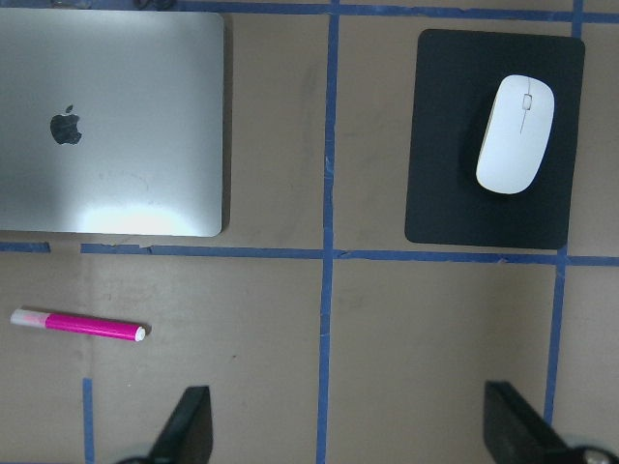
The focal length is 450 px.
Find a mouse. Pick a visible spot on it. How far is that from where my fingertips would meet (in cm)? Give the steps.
Where the fingertips would meet: at (344, 393), depth ≈ 16.0 cm
Mouse: at (515, 133), depth ≈ 42.5 cm
Ahead = object depth - fingertip depth = 42.5 - 16.0 = 26.5 cm
Right of the fingertips ≈ 18.0 cm
Down from the fingertips ≈ -15.0 cm
Straight-line distance = √(ahead² + right² + down²) = √(26.5² + 18.0² + (-15.0)²) = 35.4 cm
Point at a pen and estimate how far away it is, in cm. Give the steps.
Position in the image: (78, 324)
Opposite edges: (12, 315), (148, 333)
Span in pixels = √((148 - 12)² + (333 - 315)²) = 137 px
True span ≈ 14.0 cm
Distance = focal length × true span / span in pixels = 450 × 14.0 / 137 = 46.0 cm
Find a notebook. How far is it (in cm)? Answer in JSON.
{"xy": [107, 127], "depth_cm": 43.8}
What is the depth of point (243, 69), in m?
0.44
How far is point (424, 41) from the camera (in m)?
0.44
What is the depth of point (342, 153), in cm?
44.7
